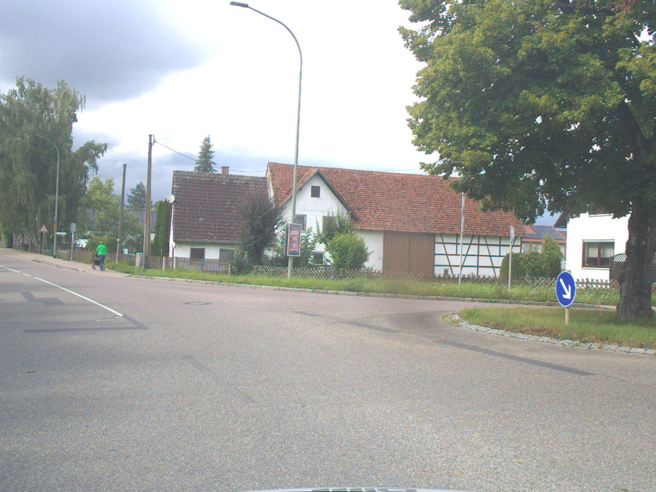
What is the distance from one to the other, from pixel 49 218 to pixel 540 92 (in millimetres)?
67792

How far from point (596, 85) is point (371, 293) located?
42.1 ft

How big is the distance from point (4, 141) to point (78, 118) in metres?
11.3

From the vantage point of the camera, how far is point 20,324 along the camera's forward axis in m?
12.5

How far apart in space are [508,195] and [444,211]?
124ft

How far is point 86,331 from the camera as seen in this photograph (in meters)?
11.6

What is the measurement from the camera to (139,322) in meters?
13.2

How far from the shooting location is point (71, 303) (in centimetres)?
1743

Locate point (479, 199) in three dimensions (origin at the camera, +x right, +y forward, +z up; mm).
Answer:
(3440, 15017, 997)

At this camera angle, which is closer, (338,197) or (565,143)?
(565,143)

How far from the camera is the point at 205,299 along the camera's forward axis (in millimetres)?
19455

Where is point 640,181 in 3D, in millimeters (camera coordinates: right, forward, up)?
(5928, 12525, 1172)

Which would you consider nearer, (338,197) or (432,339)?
(432,339)

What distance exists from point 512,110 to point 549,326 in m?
3.72

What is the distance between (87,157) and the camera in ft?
257

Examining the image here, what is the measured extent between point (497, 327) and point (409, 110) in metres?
4.57

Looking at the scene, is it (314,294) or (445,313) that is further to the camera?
(314,294)

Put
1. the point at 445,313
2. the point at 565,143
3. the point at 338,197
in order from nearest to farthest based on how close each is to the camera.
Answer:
the point at 565,143, the point at 445,313, the point at 338,197

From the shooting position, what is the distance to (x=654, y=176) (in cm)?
1272

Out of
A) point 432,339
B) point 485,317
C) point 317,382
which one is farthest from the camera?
point 485,317

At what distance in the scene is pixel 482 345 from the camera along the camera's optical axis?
10618mm

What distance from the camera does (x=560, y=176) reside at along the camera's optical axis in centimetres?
1606

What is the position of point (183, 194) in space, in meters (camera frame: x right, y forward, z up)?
(-10.80, 49.67, 3.66)
